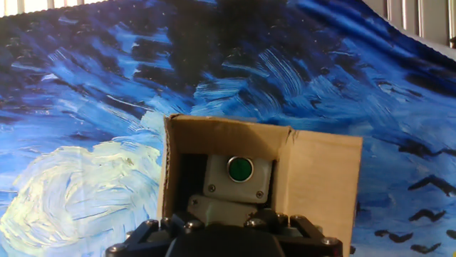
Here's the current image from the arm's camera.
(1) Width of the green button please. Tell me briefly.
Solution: 26mm wide.
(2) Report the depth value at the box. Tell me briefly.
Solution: 278mm.
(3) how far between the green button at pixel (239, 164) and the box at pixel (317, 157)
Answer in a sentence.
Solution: My estimate is 91mm.
